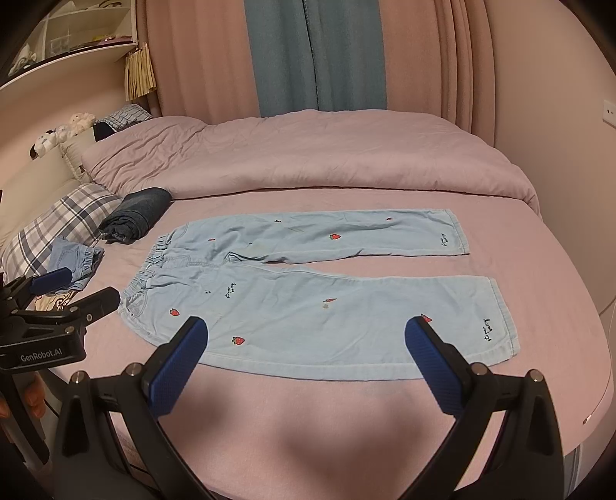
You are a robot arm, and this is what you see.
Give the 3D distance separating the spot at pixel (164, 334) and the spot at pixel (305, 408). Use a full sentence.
From the spot at pixel (164, 334) to the spot at pixel (305, 408) it is 25 cm.
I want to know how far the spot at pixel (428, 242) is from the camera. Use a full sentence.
The distance between the lens and the spot at pixel (428, 242) is 42 cm.
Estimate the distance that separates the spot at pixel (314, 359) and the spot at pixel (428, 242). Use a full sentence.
distance from the spot at pixel (314, 359) to the spot at pixel (428, 242) is roughly 31 cm
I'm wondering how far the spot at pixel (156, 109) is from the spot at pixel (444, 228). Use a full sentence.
As the crow flies, the spot at pixel (444, 228) to the spot at pixel (156, 109) is 190 cm.
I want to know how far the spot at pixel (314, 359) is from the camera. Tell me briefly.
The spot at pixel (314, 359) sits 28 cm from the camera.
